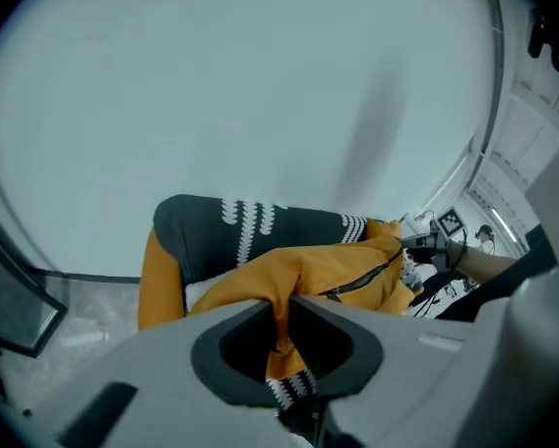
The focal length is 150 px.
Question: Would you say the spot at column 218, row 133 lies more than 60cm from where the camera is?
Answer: No.

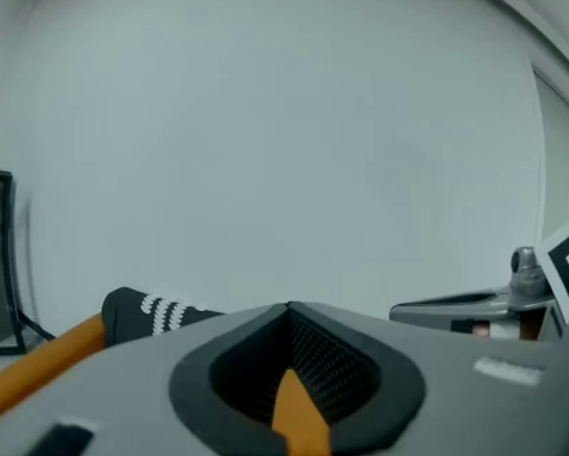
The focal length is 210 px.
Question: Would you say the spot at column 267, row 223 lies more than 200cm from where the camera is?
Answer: No.

